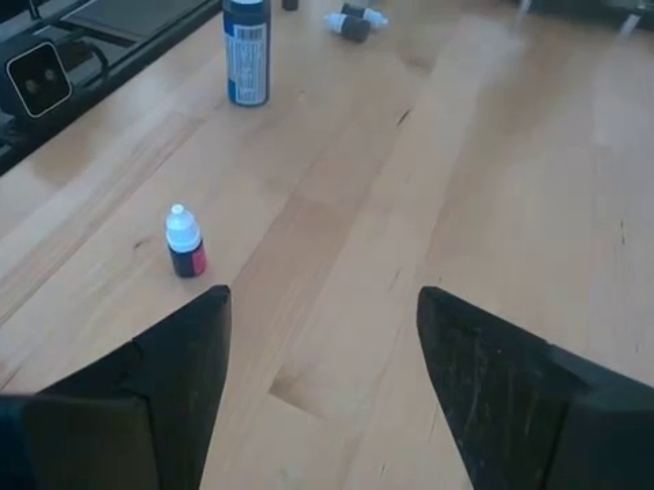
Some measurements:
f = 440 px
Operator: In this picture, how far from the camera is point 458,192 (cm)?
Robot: Approximately 30.9 cm.
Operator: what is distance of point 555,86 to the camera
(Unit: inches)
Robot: Approximately 16.2 in.
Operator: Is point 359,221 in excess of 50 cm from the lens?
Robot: No.
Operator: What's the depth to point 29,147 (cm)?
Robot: Approximately 29.4 cm.
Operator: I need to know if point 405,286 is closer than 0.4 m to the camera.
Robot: Yes.
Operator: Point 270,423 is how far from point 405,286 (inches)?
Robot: Approximately 4.2 in.
